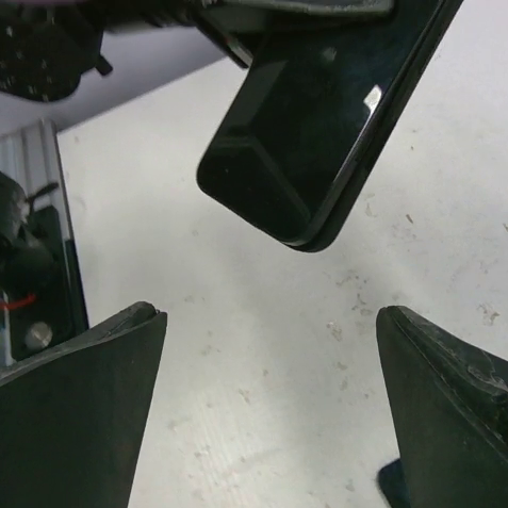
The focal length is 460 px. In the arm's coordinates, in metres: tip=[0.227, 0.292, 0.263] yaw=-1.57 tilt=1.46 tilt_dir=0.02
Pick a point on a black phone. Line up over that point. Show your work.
Black phone: pixel (332, 77)
Where the gripper would land: (347, 457)
Gap right in the picture ≈ 0.029 m, ignoring height (the point only appears left of the landing spot because of the viewpoint)
Gap up in the picture ≈ 0.097 m
Picture right, in the arm's axes = (cos(yaw), sin(yaw)) = (cos(-1.57), sin(-1.57)) = (0.001, -1.000)
Picture up, in the arm's axes = (-sin(yaw), cos(yaw)) = (1.000, 0.001)
Move = gap right × picture right + gap up × picture up = 0.029 × (0.001, -1.000) + 0.097 × (1.000, 0.001) = (0.097, -0.029) m
New position = tip + move = (0.227, 0.292) + (0.097, -0.029) = (0.324, 0.263) m
Length of the move = √(0.097² + (-0.029)²) = 0.101 m
Lined up before the move (within 0.02 m)? 0.101 ≥ 0.02, so no
